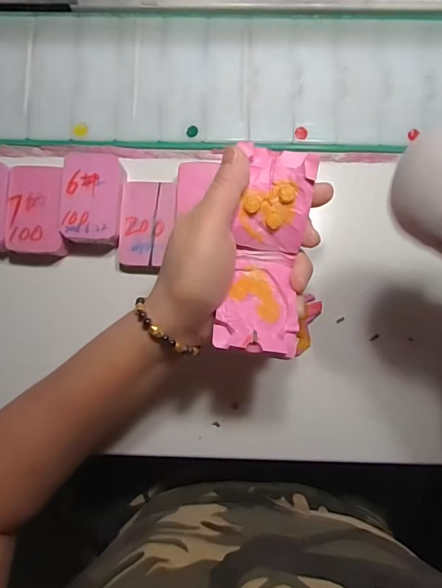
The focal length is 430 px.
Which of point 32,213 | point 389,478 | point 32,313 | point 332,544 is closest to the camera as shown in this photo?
point 332,544

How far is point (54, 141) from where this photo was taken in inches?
14.95

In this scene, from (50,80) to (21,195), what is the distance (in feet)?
0.365

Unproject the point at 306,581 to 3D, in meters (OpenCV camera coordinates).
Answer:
(0.048, 0.161, 0.239)

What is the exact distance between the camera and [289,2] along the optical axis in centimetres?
38.8

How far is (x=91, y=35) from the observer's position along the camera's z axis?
0.384 metres

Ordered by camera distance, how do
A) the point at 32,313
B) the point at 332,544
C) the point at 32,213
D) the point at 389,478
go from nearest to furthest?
the point at 332,544
the point at 32,213
the point at 389,478
the point at 32,313

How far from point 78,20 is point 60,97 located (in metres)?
0.074

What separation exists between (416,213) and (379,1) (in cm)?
27.9

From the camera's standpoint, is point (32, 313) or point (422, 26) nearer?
point (422, 26)

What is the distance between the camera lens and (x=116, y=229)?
350 mm

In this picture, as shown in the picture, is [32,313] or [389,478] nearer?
[389,478]

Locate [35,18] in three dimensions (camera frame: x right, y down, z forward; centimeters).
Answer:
(-16.6, -24.6, 38.4)

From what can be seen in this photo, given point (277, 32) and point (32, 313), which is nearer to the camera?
point (277, 32)

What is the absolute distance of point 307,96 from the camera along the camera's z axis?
37.2 cm

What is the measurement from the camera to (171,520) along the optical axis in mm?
285

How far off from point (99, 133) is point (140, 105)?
0.144 ft

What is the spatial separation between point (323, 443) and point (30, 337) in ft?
1.449

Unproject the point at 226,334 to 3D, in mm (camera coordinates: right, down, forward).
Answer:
(3, 25, 263)

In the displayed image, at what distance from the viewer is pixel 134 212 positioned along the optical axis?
14.13 inches

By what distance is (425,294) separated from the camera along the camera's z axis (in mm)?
350

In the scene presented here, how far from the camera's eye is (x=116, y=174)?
0.348 meters

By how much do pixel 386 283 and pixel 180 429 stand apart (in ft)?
0.690
